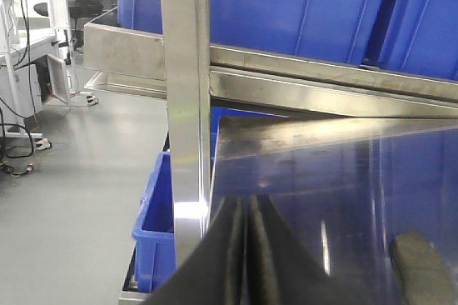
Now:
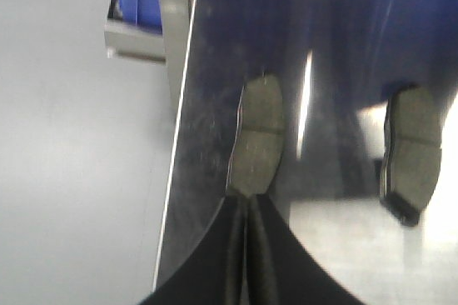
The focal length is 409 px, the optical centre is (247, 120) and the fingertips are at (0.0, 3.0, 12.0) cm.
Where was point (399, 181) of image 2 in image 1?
[416, 300]
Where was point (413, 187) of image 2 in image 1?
[432, 304]
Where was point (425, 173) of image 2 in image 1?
[439, 292]
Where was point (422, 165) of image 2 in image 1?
[434, 286]
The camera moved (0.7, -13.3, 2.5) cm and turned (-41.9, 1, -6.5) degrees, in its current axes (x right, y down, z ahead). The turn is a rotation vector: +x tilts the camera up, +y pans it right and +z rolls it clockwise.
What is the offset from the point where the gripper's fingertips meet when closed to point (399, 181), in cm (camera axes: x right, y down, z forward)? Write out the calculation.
Same point in image 1: (416, 300)
Lens distortion: small
Without the rotation = (416, 300) rotated by (41.9, -1, 6.5) degrees = (396, 3)
Disparity in y = 3 - 181 = -178 px
Pixels from centre = 3 - 120 = -117 px
Depth = (focal length × move down - pixels from centre × move ahead) / disparity = (409 × (-13.3) - (-117) × 2.5) / (-178) = (-5439.7 - (-292.5)) / (-178) = -5147.2 / (-178) = 28.9 cm
Right of the camera = (x - centre x) × depth / focal length = (399 - 247) × 28.9 / 409 = 10.7 cm
Down from the camera = (y - centre y) × depth / focal length = (181 - 120) × 28.9 / 409 = 4.3 cm
Offset = (right, down, depth) - fingertips = (10.7, 4.3, 28.9) - (0.0, 3.0, 12.0) = (10.7, 1.3, 16.9) cm
Would the fingertips close on that exact spot? no
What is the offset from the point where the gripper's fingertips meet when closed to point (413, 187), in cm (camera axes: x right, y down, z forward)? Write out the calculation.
Same point in image 1: (432, 304)
Lens distortion: small
Without the rotation = (432, 304) rotated by (41.9, -1, 6.5) degrees = (409, 9)
Disparity in y = 9 - 187 = -178 px
Pixels from centre = 9 - 120 = -111 px
Depth = (focal length × move down - pixels from centre × move ahead) / disparity = (409 × (-13.3) - (-111) × 2.5) / (-178) = (-5439.7 - (-277.5)) / (-178) = -5162.2 / (-178) = 29.0 cm
Right of the camera = (x - centre x) × depth / focal length = (413 - 247) × 29.0 / 409 = 11.8 cm
Down from the camera = (y - centre y) × depth / focal length = (187 - 120) × 29.0 / 409 = 4.8 cm
Offset = (right, down, depth) - fingertips = (11.8, 4.8, 29.0) - (0.0, 3.0, 12.0) = (11.8, 1.8, 17.0) cm
Would the fingertips close on that exact spot? no
